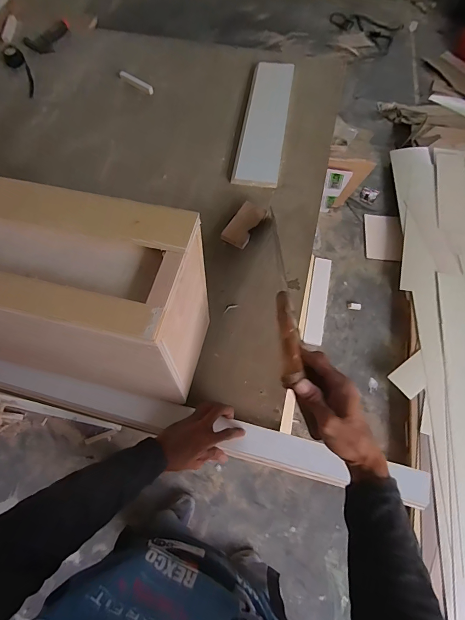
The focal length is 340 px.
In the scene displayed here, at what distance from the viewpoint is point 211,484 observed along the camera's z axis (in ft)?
4.078

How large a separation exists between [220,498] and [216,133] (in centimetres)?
121.3

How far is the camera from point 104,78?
1.033 metres

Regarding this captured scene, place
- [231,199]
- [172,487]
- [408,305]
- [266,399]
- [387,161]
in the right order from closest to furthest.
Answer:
[266,399]
[231,199]
[172,487]
[408,305]
[387,161]

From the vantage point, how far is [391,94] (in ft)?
7.121

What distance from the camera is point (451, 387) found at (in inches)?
55.76

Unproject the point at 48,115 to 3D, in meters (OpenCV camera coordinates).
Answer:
(-0.529, -0.555, 0.994)

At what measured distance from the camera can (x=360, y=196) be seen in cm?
190.2

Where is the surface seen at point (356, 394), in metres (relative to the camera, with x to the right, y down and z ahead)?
(0.144, 0.100, 0.399)

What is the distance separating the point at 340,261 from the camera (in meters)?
1.726

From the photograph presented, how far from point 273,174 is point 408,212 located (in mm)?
1150

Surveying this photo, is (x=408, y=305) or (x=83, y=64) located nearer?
(x=83, y=64)

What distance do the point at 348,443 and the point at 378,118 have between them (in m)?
2.277

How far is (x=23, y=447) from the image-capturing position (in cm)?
133.2

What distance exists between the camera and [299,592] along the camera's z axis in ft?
3.673

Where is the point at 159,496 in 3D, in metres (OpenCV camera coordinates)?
(-0.261, 0.667, 1.172)

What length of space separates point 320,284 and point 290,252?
0.937 metres

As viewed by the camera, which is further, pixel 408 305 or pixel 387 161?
pixel 387 161

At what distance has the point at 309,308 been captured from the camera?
160.3cm

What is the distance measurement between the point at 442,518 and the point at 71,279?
142.9 cm

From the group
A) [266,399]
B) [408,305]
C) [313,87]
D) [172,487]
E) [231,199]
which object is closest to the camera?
[266,399]

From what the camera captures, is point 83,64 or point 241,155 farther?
point 83,64

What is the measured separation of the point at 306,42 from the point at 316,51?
0.097 m
